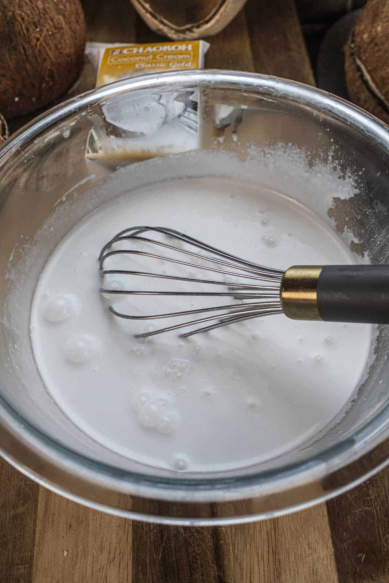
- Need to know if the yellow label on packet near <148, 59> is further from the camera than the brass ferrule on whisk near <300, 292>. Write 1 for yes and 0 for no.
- 1
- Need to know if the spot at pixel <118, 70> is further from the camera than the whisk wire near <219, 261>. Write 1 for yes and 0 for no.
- 1
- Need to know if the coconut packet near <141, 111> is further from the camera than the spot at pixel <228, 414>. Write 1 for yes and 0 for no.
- 1
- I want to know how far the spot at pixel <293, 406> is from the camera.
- about 46.4 centimeters
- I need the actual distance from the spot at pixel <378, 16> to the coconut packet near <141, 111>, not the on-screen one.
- about 19.5 centimeters
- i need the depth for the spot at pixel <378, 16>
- about 57.6 centimeters
